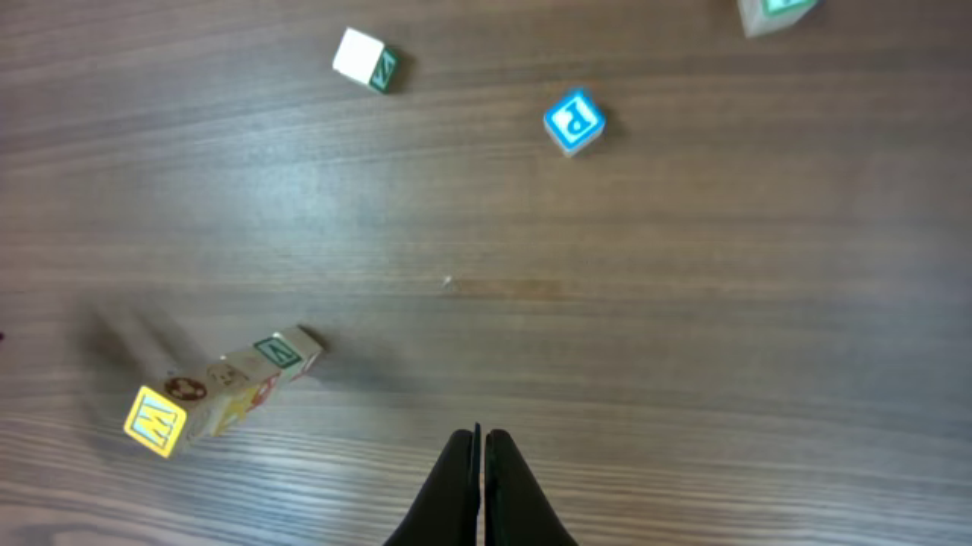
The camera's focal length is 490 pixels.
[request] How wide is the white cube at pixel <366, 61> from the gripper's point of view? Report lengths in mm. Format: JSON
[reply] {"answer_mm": 40}
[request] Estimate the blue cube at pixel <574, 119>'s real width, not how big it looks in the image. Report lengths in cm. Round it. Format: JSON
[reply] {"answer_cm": 3}
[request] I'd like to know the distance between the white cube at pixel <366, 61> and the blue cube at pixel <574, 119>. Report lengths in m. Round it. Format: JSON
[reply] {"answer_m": 0.15}
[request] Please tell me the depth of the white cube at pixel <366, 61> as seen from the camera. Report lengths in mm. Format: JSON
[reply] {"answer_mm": 342}
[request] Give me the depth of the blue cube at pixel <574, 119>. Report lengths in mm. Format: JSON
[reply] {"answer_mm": 322}
